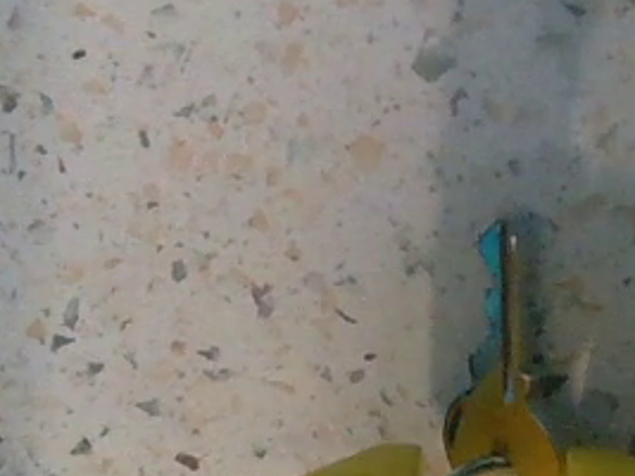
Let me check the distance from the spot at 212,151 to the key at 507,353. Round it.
4 cm

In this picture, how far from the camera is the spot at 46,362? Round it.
12 cm

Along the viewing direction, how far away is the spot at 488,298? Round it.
9 cm

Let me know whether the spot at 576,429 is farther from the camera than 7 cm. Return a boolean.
true

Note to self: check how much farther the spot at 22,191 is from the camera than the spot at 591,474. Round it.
3 cm

